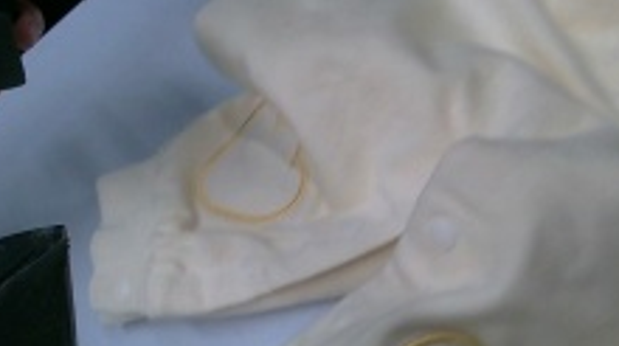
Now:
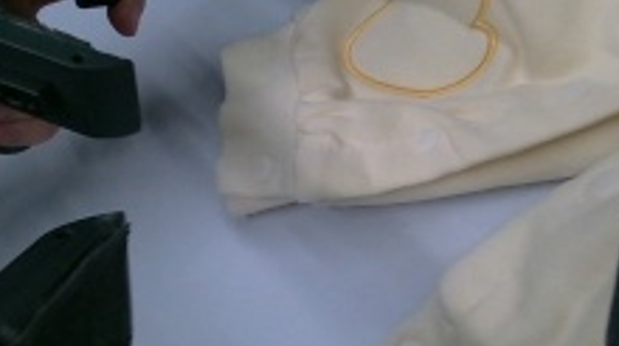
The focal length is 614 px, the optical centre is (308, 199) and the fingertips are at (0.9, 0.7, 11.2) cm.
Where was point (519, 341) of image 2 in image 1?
out of view
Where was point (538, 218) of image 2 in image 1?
[302, 340]
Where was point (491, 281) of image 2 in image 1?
out of view
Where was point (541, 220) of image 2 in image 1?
[302, 343]
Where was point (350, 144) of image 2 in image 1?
[190, 270]
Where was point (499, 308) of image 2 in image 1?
out of view
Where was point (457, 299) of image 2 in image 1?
out of view
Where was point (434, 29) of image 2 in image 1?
[265, 164]
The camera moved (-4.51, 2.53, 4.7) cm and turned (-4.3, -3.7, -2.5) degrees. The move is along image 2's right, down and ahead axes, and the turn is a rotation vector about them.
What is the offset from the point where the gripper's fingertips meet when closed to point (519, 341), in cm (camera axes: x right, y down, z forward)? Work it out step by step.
Same point in image 1: out of view, so can't triangulate
Estimated depth ≈ 13.0 cm
Right of the camera = (x - centre x) * depth / focal length = (519 - 308) * 13.0 / 614 = 4.5 cm
Down from the camera = (y - centre y) * depth / focal length = (341 - 199) * 13.0 / 614 = 3.0 cm
From the fingertips = (right, down, depth) - fingertips = (4.5, 3.0, 13.0) - (0.9, 0.7, 11.2) = (3.6, 2.3, 1.8) cm
Would closing now pinch that exact spot? no
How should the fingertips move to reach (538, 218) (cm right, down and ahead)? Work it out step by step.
Same point in image 1: (302, 340)
Lens distortion: small
With the camera's turn undone = (302, 340) rotated by (4.3, 3.7, 2.5) degrees = (336, 293)
Disparity in x = 336 - 538 = -202 px
Pixels from centre = 336 - 308 = 28 px
Depth = (focal length * move right - pixels from centre * move ahead) / disparity = (614 * (-4.51) - 28 * 4.7) / (-202) = (-2769.14 - 131.6) / (-202) = -2900.74 / (-202) = 14.4 cm
Right of the camera = (x - centre x) * depth / focal length = (538 - 308) * 14.4 / 614 = 5.4 cm
Down from the camera = (y - centre y) * depth / focal length = (218 - 199) * 14.4 / 614 = 0.4 cm
From the fingertips = (right, down, depth) - fingertips = (5.4, 0.4, 14.4) - (0.9, 0.7, 11.2) = (4.5, -0.3, 3.2) cm
Would closing now pinch that exact spot? no
